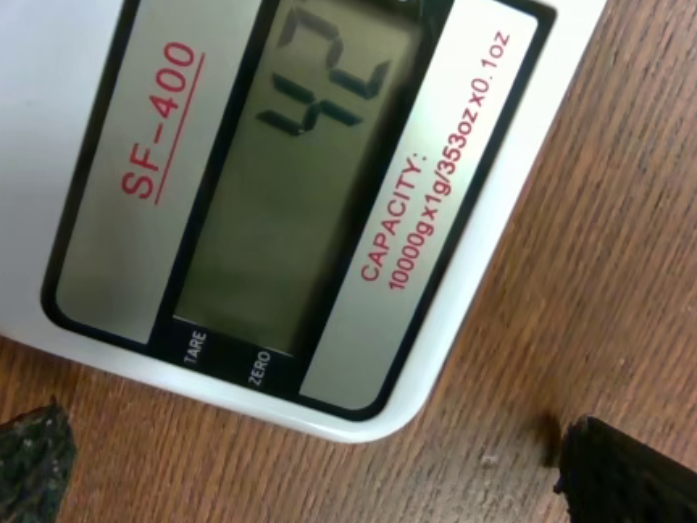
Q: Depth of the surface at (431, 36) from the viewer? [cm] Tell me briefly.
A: The surface at (431, 36) is at a depth of 7.3 centimeters.
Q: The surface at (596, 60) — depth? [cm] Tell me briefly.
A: Measured from the camera, the surface at (596, 60) is 8.9 centimeters away.
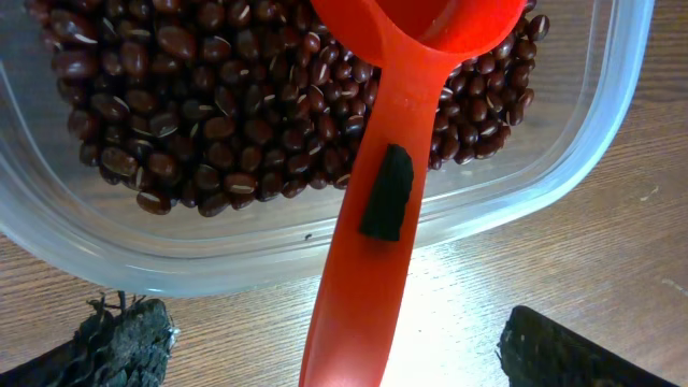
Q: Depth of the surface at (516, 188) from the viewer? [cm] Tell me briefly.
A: The surface at (516, 188) is at a depth of 10.1 centimeters.
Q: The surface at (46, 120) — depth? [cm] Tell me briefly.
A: Measured from the camera, the surface at (46, 120) is 7.1 centimeters away.
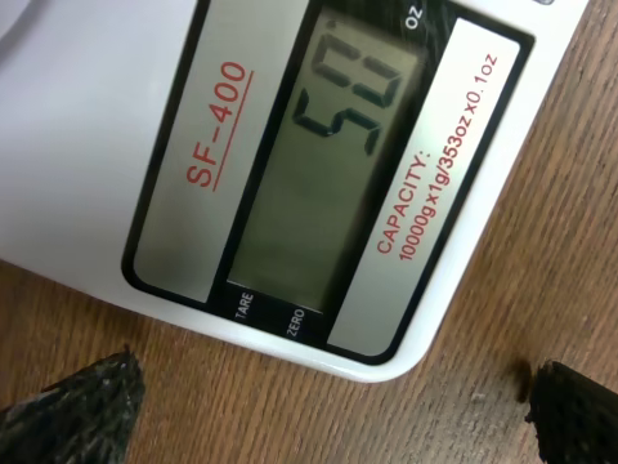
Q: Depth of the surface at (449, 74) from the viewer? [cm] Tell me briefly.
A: The surface at (449, 74) is at a depth of 7.2 centimeters.
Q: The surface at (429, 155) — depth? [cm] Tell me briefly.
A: Measured from the camera, the surface at (429, 155) is 7.4 centimeters away.
